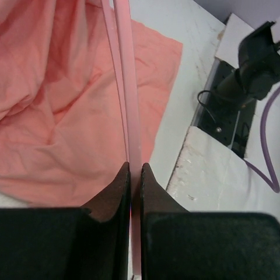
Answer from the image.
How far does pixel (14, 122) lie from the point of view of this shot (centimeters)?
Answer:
28.0 centimeters
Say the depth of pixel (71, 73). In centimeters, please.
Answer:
32.9 centimeters
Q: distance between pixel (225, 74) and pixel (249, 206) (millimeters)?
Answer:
275 millimeters
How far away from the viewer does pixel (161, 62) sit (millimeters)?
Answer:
433 millimeters
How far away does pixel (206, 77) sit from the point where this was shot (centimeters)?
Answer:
47.0 centimeters
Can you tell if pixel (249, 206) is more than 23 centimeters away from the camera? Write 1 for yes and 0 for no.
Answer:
1
